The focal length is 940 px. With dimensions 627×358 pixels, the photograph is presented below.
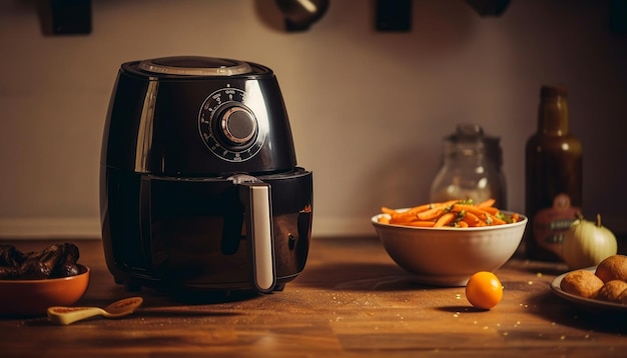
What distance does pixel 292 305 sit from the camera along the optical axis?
4.03 feet

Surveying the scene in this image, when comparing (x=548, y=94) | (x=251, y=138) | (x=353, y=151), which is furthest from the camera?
(x=353, y=151)

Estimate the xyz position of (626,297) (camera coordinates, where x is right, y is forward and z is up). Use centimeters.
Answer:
(36, 109, -14)

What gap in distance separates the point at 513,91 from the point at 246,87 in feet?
2.60

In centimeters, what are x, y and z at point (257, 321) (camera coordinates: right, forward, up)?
(-7, 114, -17)

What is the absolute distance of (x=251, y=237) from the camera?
111 centimetres

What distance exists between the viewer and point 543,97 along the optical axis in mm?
1557

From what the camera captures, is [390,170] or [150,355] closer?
[150,355]

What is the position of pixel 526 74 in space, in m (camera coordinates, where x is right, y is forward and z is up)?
(0.41, 1.83, 0.20)

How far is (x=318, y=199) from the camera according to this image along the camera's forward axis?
1.84 metres

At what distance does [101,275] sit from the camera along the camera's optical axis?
1.42m

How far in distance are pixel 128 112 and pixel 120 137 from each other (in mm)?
34

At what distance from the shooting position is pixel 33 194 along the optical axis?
180 centimetres

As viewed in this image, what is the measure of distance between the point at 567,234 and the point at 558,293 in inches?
11.6

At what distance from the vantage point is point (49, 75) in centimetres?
178

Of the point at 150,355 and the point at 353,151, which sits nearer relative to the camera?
the point at 150,355

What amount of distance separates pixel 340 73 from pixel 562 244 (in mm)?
551

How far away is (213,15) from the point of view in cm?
177

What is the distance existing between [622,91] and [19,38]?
1.16 meters

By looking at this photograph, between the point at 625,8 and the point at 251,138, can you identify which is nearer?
the point at 251,138

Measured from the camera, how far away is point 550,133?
155 centimetres

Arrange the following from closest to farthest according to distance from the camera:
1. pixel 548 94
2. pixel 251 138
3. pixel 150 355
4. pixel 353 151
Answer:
1. pixel 150 355
2. pixel 251 138
3. pixel 548 94
4. pixel 353 151

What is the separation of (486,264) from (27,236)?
36.0 inches
